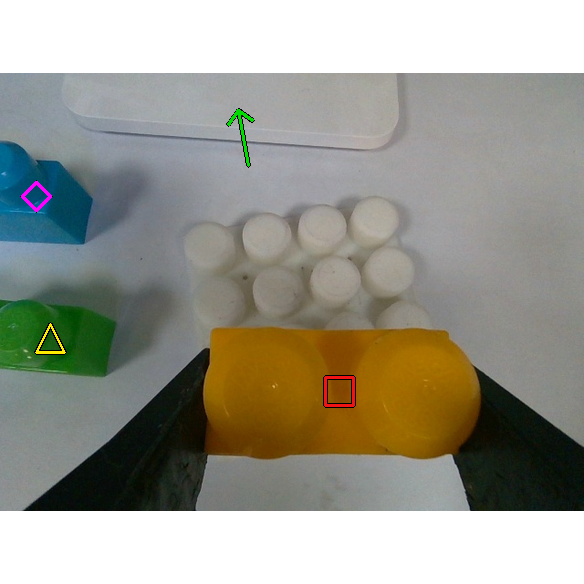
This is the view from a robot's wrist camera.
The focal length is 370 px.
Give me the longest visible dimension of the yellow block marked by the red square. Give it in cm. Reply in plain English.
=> About 5.7 cm.
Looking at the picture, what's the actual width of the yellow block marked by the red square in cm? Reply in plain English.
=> It measures about 2.8 cm.
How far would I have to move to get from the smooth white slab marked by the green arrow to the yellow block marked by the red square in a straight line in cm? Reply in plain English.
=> I'd say 21.3 cm.
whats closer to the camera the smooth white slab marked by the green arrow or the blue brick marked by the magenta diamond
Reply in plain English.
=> Closer: the blue brick
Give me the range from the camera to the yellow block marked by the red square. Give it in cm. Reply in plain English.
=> The yellow block marked by the red square sits about 8.4 cm away.
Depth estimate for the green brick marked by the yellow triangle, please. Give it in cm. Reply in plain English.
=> It's 15.1 cm away.
